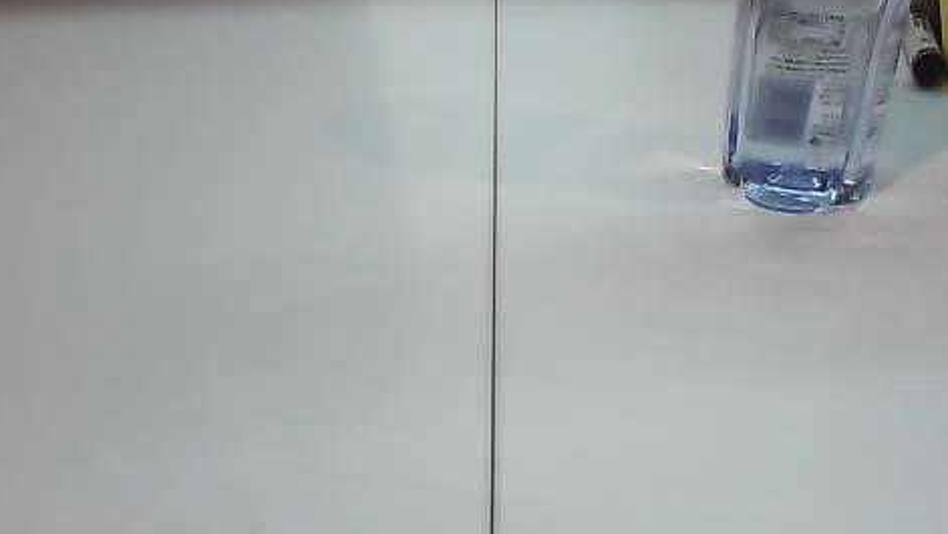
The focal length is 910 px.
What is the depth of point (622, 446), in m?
0.27
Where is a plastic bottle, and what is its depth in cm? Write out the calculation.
Pixel: (824, 19)
Edges: (737, 9), (906, 25)
Size in the image = √((906 − 737)² + (25 − 9)²) = 170 px
Physical size ≈ 6.0 cm
Distance = focal length × physical size / size in the image = 910 × 6.0 / 170 = 32.1 cm
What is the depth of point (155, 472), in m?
0.26
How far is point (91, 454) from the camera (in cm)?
27.0
